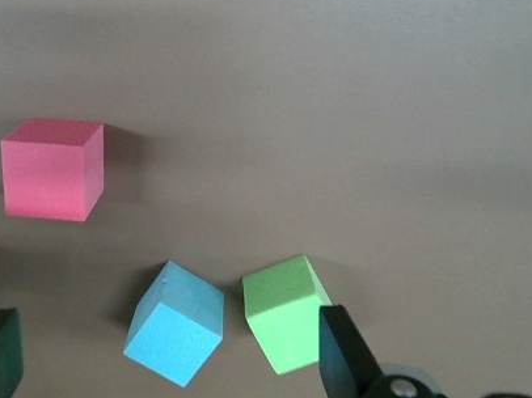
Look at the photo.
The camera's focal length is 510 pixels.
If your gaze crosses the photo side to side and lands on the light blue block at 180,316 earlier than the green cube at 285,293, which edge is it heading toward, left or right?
Right.
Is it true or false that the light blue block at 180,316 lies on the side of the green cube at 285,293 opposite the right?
True.
